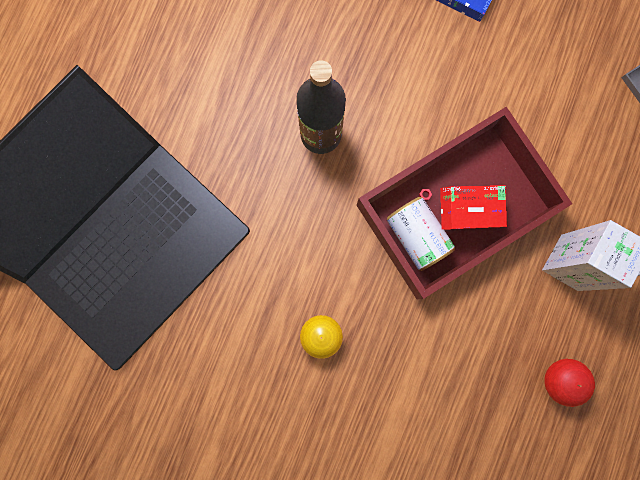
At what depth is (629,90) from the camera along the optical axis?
1.131 metres

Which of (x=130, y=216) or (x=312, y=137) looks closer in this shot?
(x=312, y=137)

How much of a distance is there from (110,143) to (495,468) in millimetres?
865

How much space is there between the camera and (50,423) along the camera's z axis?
1069 millimetres

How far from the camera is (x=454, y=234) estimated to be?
1.100 metres

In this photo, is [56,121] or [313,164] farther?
[313,164]

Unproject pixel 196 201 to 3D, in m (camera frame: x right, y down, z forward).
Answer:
(-0.221, -0.069, 1.098)

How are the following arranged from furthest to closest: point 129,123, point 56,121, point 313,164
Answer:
point 313,164 > point 129,123 > point 56,121

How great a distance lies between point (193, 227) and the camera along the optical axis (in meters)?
1.093

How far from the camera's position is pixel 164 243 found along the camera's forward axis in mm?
1090

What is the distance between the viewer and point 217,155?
3.673ft

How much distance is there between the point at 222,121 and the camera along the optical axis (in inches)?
44.35

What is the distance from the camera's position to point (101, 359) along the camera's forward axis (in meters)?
1.081

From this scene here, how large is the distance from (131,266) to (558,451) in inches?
32.00

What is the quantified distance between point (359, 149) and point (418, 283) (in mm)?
274

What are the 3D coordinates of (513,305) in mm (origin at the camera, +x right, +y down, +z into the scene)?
(344, 116, 1089)

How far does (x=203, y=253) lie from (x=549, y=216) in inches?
23.58
